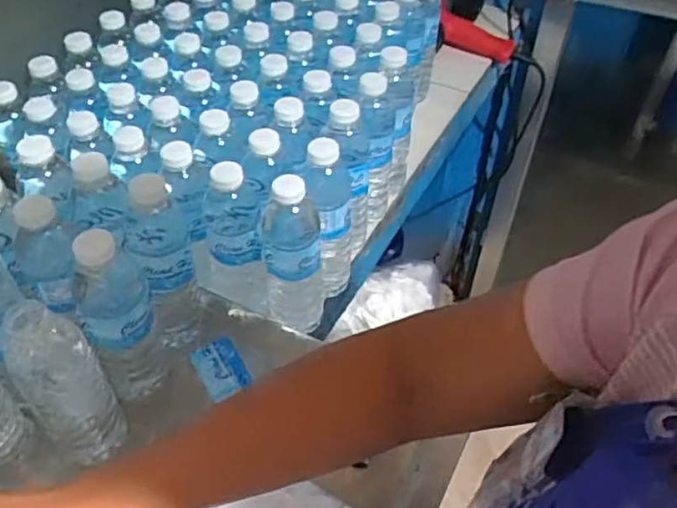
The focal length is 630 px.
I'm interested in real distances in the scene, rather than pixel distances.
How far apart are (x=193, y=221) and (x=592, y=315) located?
437 millimetres

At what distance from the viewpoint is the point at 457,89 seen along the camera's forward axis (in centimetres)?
108.6

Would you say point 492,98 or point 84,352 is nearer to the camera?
point 84,352

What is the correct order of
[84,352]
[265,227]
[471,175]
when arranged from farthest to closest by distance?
[471,175]
[265,227]
[84,352]

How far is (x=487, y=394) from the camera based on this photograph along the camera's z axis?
38.5 cm

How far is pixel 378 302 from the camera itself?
1065mm

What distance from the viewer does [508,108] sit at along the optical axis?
4.374ft

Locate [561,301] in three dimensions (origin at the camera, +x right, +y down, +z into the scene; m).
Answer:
(0.115, 0.025, 0.337)

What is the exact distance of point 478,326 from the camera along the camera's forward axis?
0.394 m

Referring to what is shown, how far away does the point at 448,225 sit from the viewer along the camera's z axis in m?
1.643

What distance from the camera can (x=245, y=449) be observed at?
38.4 cm

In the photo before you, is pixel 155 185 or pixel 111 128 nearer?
pixel 155 185

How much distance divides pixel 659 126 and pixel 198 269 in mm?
2044

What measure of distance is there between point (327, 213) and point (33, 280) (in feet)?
0.956

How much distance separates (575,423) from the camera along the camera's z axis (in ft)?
0.964

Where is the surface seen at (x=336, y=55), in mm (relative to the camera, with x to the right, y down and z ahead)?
(-2, -235, 747)

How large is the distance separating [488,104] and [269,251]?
85.5cm

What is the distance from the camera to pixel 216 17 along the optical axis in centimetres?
81.8

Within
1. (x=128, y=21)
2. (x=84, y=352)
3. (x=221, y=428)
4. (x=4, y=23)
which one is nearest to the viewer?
(x=221, y=428)

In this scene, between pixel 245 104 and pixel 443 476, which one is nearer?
pixel 443 476

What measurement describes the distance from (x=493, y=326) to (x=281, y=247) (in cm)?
29.3

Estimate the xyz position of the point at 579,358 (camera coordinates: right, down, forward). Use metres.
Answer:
(0.121, 0.053, 0.326)

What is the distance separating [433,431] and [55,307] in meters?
0.346
